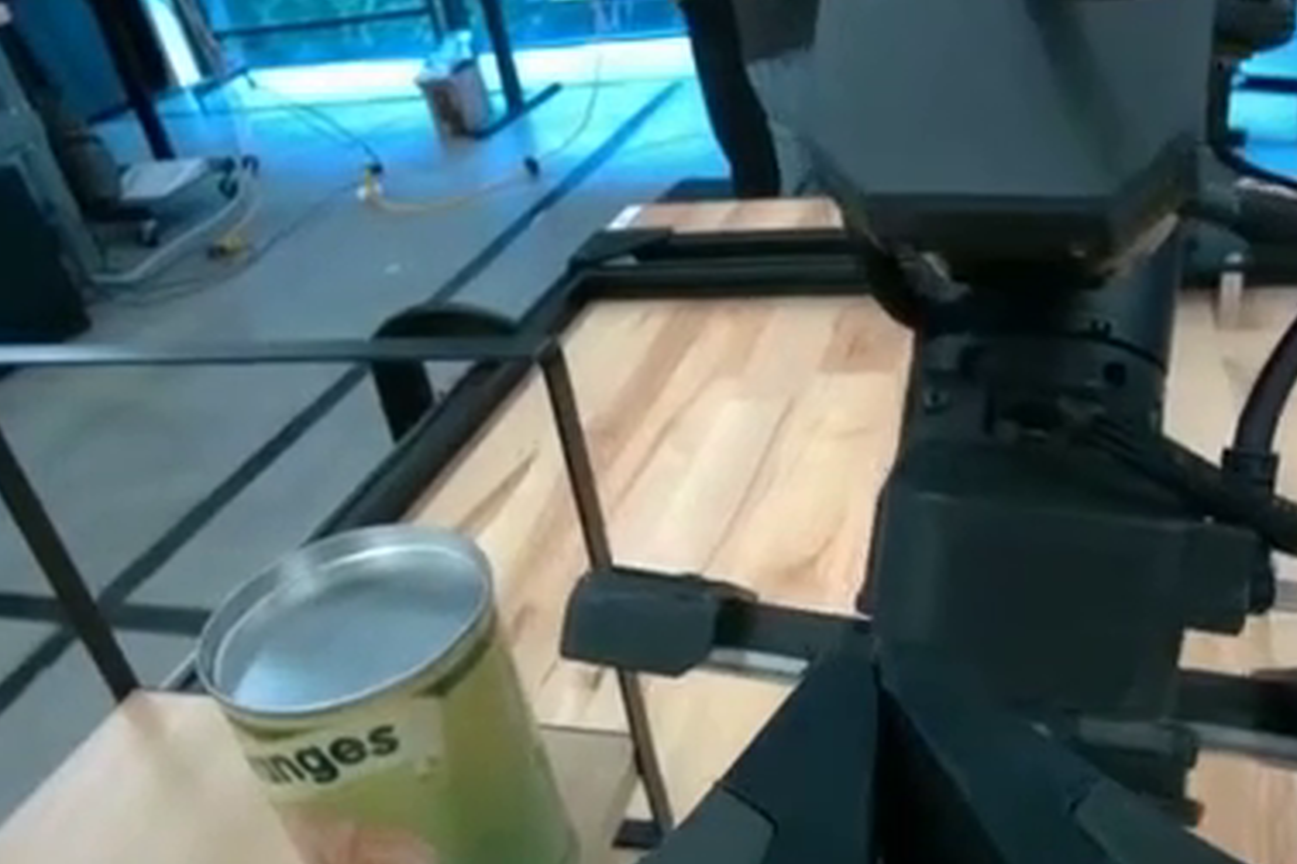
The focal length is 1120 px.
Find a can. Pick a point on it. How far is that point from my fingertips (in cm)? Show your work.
Where the fingertips would meet: at (864, 693), depth ≈ 11.0 cm
Can: at (356, 659), depth ≈ 24.3 cm
Forward = object depth - fingertip depth = 24.3 - 11.0 = 13.3 cm
Right of the fingertips ≈ -9.9 cm
Down from the fingertips ≈ 1.6 cm
Straight-line distance = √(forward² + right² + down²) = √(13.3² + (-9.9)² + 1.6²) = 16.7 cm
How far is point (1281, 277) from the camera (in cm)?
66.2
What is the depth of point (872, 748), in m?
0.081
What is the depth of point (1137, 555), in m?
0.172
